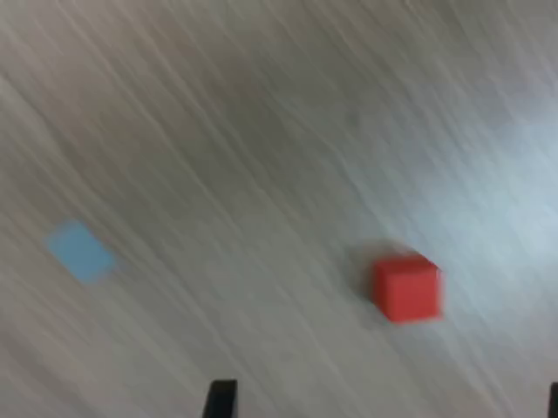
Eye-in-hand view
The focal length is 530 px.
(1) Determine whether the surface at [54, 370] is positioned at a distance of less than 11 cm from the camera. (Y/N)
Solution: N
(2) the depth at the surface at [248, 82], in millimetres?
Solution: The surface at [248, 82] appears at a camera distance of 243 mm.
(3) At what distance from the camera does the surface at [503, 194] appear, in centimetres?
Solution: The distance from the camera to the surface at [503, 194] is 27 cm.
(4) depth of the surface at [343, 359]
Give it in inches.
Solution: From the viewpoint of this photo, the surface at [343, 359] is 11 in away.
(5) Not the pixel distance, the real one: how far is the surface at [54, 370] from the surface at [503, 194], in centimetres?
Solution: Going straight from the surface at [54, 370] to the surface at [503, 194] covers 24 cm.
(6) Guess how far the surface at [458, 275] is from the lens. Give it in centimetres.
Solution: The surface at [458, 275] is at a depth of 28 cm.
